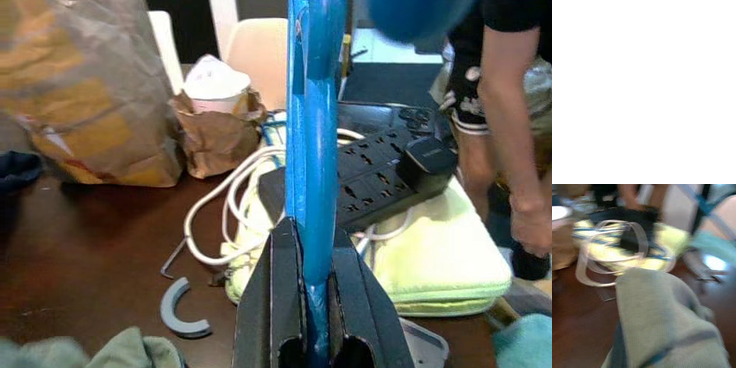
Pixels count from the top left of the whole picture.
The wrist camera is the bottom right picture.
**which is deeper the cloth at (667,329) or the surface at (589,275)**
the surface at (589,275)

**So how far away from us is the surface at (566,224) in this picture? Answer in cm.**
around 36.3 centimeters

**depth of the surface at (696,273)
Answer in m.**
around 0.365 meters

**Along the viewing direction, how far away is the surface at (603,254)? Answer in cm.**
around 37.9 centimeters

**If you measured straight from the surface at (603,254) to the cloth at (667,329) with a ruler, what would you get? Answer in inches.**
around 13.5 inches

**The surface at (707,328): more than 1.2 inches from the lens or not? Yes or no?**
yes

